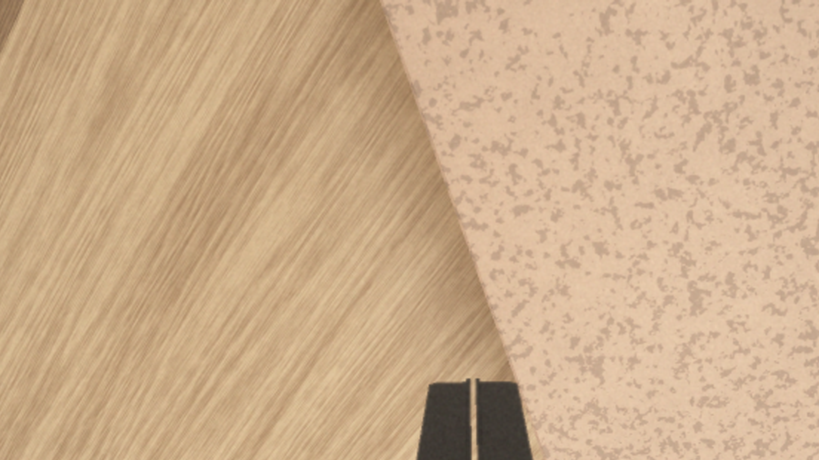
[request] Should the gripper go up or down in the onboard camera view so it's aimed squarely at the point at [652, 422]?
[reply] Down.
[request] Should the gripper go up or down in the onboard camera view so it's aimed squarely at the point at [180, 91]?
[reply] Up.
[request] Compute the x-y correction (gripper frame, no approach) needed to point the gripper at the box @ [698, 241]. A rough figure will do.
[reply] 5cm to the right, 0cm up.
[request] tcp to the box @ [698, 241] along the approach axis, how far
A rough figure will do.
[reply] 5cm.
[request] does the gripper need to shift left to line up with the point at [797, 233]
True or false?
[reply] False.
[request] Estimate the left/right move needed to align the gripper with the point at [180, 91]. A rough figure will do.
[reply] 10cm to the left.
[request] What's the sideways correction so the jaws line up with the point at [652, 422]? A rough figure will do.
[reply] 5cm to the right.
